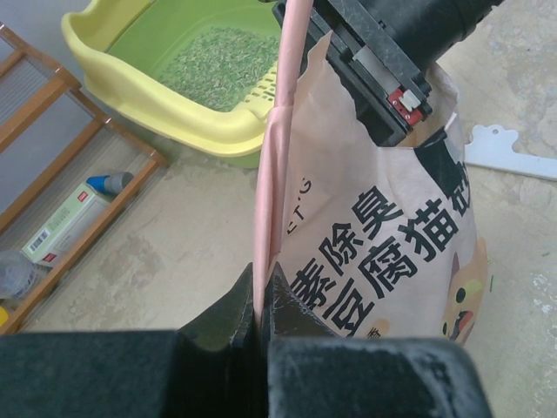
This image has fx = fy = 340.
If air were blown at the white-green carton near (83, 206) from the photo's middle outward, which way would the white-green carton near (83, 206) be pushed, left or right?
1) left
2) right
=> 1
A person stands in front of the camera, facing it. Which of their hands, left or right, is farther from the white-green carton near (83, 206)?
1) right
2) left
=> 2
